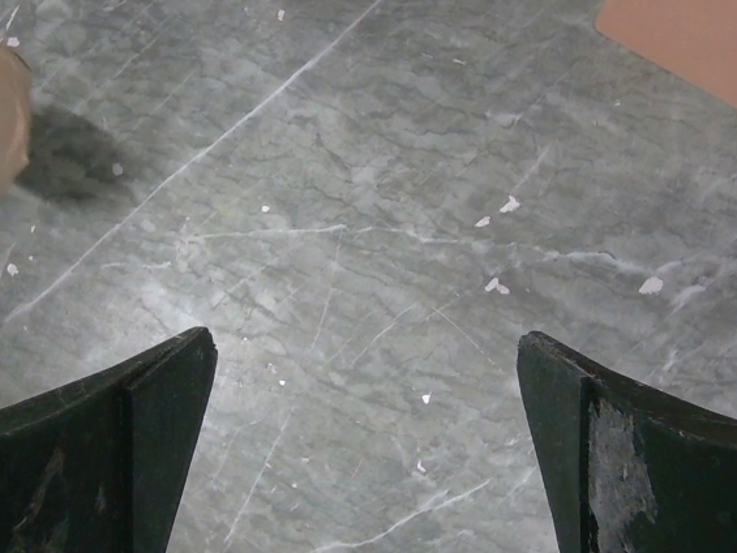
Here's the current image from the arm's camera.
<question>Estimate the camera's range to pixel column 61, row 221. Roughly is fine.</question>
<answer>12 inches</answer>
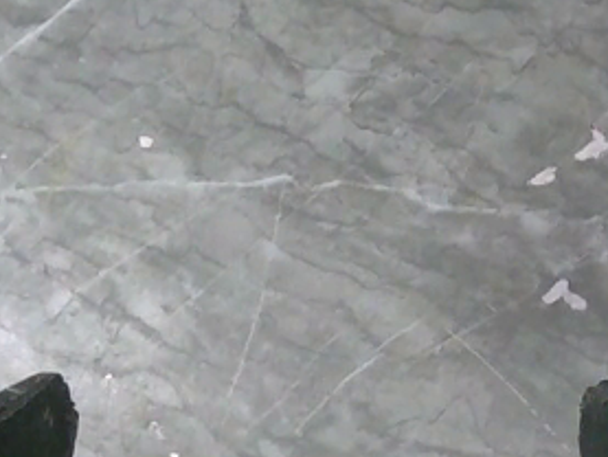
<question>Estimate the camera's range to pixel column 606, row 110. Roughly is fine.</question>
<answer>9 inches</answer>
